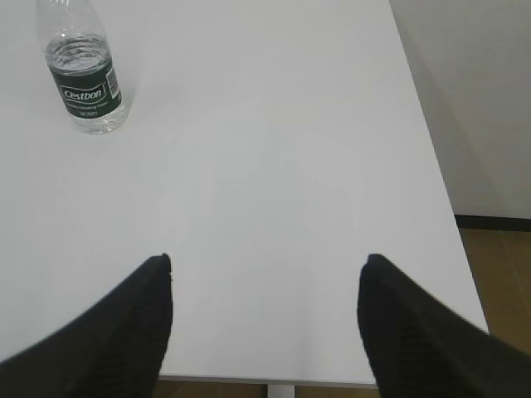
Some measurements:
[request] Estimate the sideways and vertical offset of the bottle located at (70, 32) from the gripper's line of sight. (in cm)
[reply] Left by 16.7 centimeters and up by 4.5 centimeters.
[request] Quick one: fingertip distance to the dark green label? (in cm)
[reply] About 34.5 centimeters.
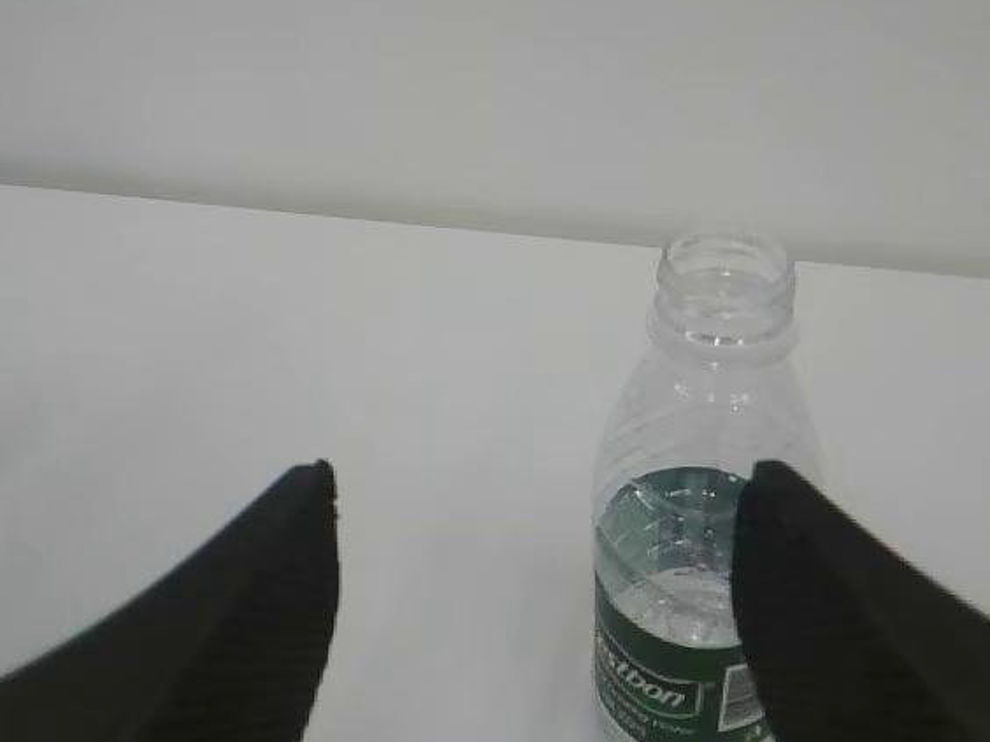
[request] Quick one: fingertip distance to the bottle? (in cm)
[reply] About 8.6 centimeters.
